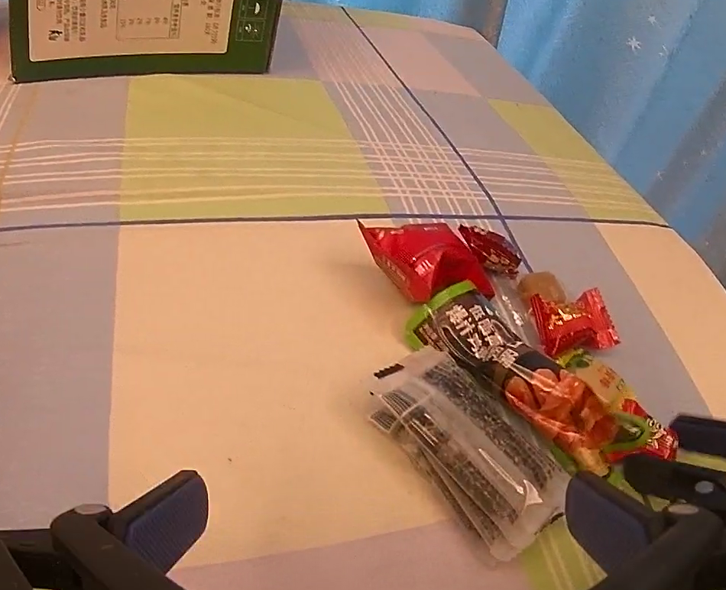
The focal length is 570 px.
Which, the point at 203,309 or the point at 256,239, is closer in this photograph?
the point at 203,309

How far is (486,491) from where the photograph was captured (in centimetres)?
19.0

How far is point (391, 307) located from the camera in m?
0.27

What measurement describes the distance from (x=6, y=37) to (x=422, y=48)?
0.41 meters

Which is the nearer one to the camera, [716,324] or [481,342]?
[481,342]

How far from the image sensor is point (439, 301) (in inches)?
9.98

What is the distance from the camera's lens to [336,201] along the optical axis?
0.32m

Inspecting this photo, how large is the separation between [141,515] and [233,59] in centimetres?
37.8

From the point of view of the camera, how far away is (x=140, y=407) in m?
0.20

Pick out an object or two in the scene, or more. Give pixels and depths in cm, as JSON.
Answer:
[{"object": "green box", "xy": [144, 0], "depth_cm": 34.7}]

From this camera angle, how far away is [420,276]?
25.1 centimetres

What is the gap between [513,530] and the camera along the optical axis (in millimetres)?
183

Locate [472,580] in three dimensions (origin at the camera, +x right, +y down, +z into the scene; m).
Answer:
(0.039, 0.102, 0.183)

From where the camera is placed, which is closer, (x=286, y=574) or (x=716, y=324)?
(x=286, y=574)

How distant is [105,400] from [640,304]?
29.6 centimetres

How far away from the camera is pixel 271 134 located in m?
0.35

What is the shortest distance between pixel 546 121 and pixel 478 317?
11.96 inches

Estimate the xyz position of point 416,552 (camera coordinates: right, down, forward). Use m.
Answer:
(0.018, 0.091, 0.187)
